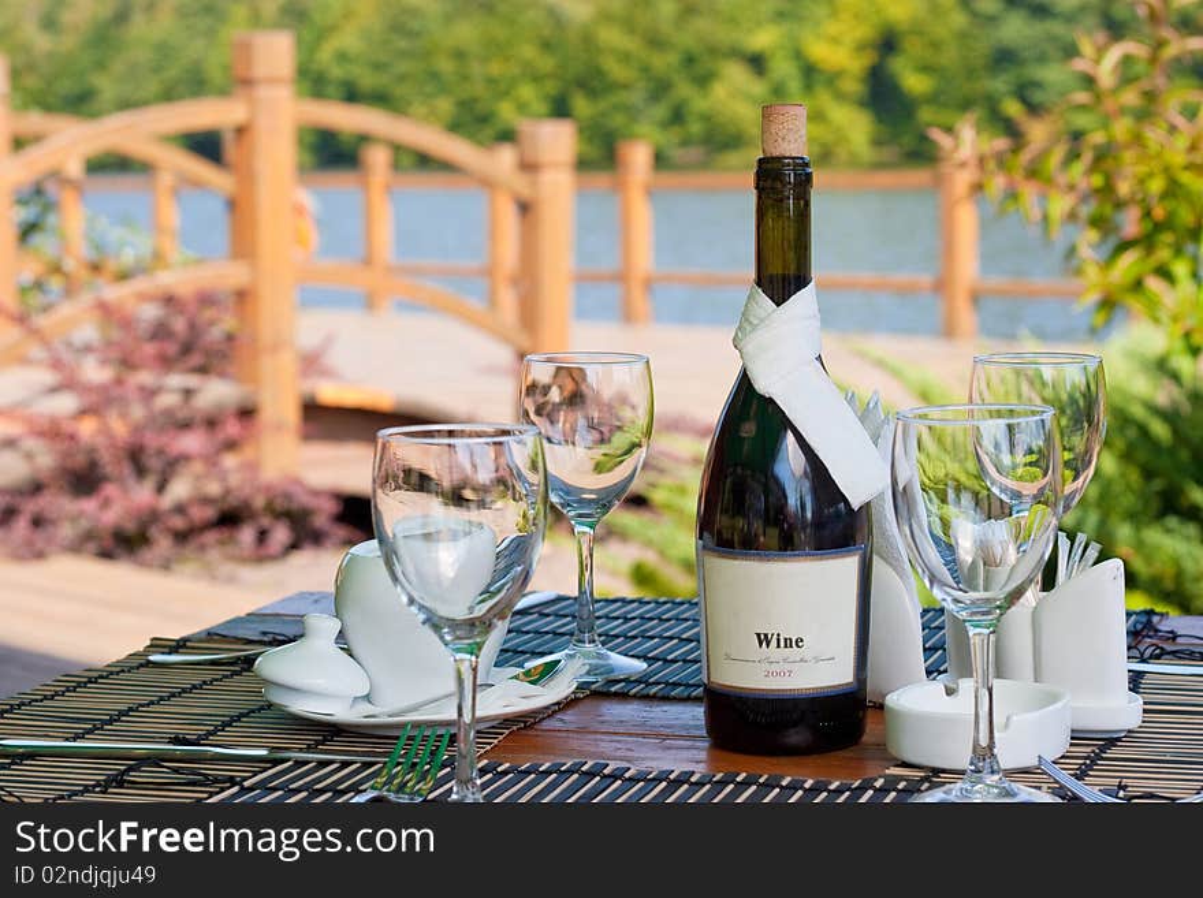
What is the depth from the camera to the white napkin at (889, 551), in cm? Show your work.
Opposite edges: (876, 393), (897, 689)
True span parallel to the image plane ≈ 14.0 cm
Span in pixels = sqrt((897 - 876)^2 + (689 - 393)^2) = 297 px
Focal length ≈ 3420 px
Distance from the camera = focal length * true span / span in pixels = 3420 * 14.0 / 297 = 161.2 cm
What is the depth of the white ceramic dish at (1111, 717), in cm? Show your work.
Opposite edges: (1071, 722), (1143, 711)
True span parallel to the image plane ≈ 3.4 cm
Span in pixels = sqrt((1143 - 1071)^2 + (722 - 711)^2) = 73 px
Distance from the camera = focal length * true span / span in pixels = 3420 * 3.4 / 73 = 159.3 cm
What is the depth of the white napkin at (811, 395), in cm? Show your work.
Opposite edges: (768, 296), (853, 508)
True span parallel to the image plane ≈ 10.4 cm
Span in pixels = sqrt((853 - 768)^2 + (508 - 296)^2) = 228 px
Distance from the camera = focal length * true span / span in pixels = 3420 * 10.4 / 228 = 156.0 cm
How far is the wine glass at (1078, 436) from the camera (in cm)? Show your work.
Opposite edges: (1061, 352), (1062, 515)
True span parallel to the image plane ≈ 7.8 cm
Span in pixels = sqrt((1062 - 1061)^2 + (515 - 352)^2) = 163 px
Distance from the camera = focal length * true span / span in pixels = 3420 * 7.8 / 163 = 163.7 cm
